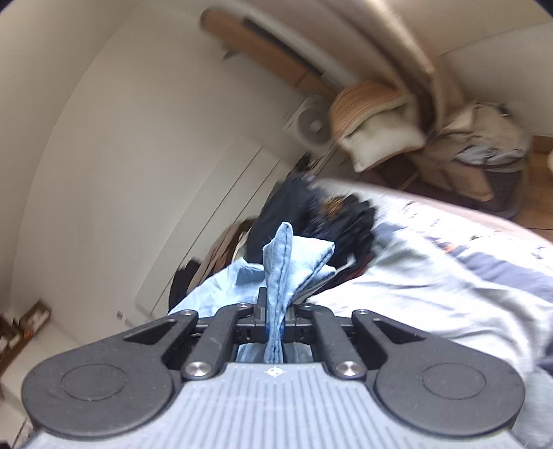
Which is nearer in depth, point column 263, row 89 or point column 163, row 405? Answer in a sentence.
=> Of point column 263, row 89 and point column 163, row 405, the lower depth value goes to point column 163, row 405.
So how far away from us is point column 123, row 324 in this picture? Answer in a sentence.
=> As far as I can tell, point column 123, row 324 is 213 cm from the camera.
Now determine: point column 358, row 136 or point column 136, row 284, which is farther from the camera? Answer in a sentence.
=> Of the pair point column 358, row 136 and point column 136, row 284, the one farther out is point column 136, row 284.
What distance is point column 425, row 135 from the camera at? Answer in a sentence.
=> The range from the camera to point column 425, row 135 is 88 cm.
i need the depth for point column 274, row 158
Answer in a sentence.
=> From where the picture was taken, point column 274, row 158 is about 182 cm away.
